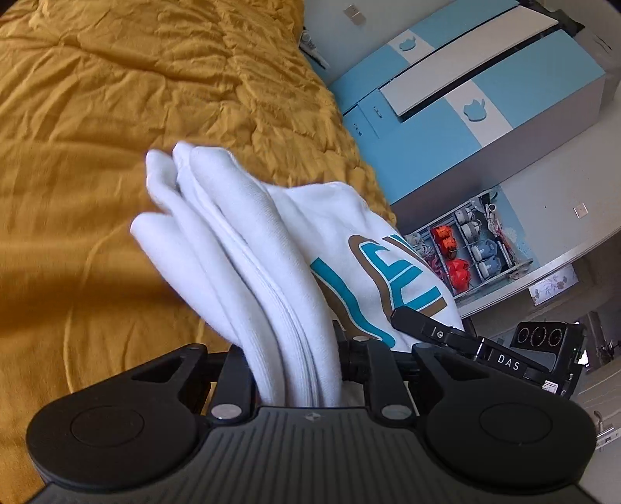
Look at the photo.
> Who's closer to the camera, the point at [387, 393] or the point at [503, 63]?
The point at [387, 393]
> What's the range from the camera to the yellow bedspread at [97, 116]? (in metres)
0.153m
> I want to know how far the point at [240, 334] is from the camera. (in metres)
0.087m
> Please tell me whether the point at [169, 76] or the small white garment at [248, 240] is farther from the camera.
The point at [169, 76]
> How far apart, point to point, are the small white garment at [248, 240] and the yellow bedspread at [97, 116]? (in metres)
0.176m
